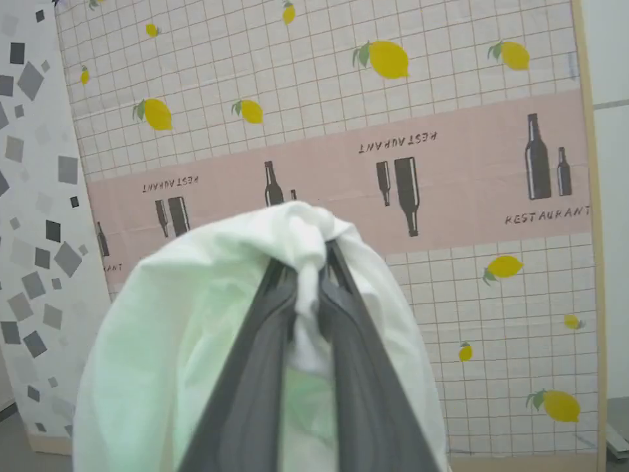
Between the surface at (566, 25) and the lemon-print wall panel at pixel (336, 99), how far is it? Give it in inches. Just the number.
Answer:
18.5
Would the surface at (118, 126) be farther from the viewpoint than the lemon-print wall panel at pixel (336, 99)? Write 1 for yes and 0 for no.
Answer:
1
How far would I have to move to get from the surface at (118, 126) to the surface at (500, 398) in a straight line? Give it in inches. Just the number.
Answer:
46.8
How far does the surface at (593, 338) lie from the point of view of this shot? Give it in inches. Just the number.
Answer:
29.1
